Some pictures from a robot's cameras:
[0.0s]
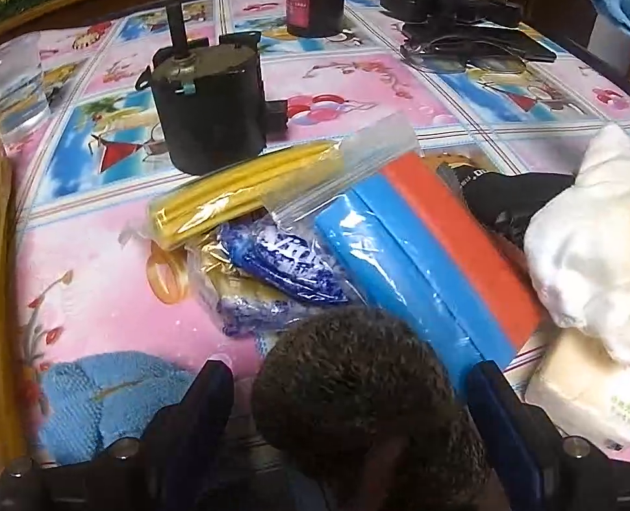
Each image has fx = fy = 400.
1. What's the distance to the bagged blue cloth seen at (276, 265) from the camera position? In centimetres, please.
About 13.9 cm
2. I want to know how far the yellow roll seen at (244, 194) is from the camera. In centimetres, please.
About 15.7 cm
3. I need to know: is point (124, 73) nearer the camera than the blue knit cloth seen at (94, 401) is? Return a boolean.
False
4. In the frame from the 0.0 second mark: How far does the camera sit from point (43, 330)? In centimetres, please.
About 15.3 cm
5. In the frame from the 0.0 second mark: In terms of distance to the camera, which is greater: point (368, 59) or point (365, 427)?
Point (368, 59)
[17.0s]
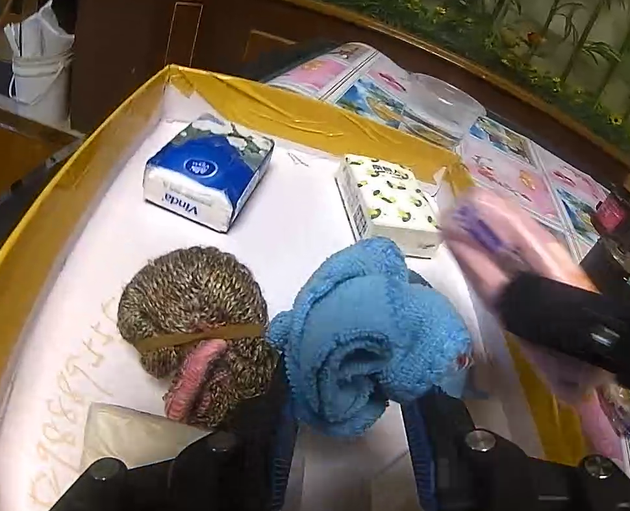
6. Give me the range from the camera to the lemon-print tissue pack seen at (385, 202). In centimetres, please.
About 23.9 cm
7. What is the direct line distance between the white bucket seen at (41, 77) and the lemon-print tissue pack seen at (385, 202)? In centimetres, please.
About 181.8 cm
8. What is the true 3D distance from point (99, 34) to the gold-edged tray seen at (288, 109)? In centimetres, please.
About 148.6 cm
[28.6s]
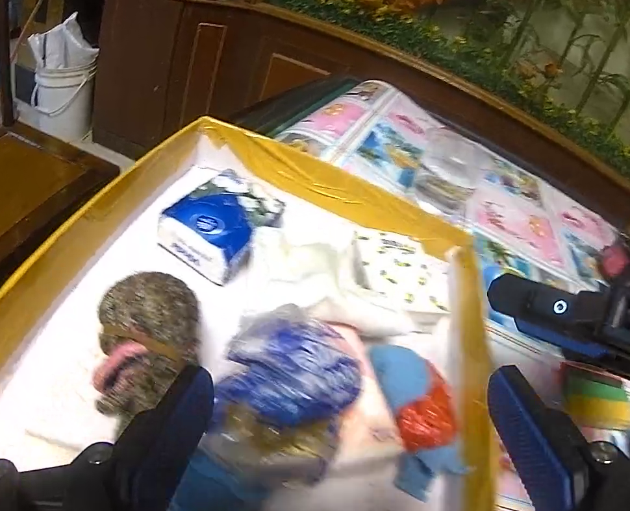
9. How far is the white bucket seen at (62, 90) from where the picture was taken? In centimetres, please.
About 141.8 cm
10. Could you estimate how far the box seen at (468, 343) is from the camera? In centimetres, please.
About 24.1 cm
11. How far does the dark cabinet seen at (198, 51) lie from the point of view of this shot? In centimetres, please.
About 132.7 cm
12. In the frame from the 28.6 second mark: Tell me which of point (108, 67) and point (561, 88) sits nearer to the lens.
Point (561, 88)
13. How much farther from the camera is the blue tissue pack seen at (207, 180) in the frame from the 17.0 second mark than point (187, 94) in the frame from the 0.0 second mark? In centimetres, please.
2.7 cm
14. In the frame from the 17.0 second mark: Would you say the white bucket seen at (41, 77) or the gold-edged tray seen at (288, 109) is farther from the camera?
The white bucket
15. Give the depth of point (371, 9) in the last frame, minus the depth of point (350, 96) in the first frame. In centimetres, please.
91.8 cm
